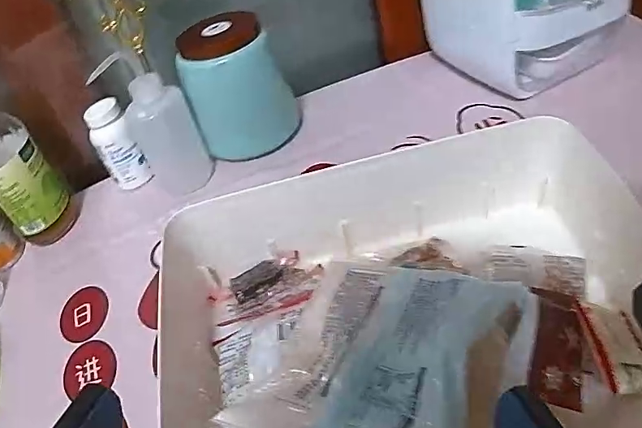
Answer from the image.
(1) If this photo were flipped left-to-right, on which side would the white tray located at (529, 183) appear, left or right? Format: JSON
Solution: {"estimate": "left"}
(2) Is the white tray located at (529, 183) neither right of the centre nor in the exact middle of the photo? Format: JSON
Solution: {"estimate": "no"}
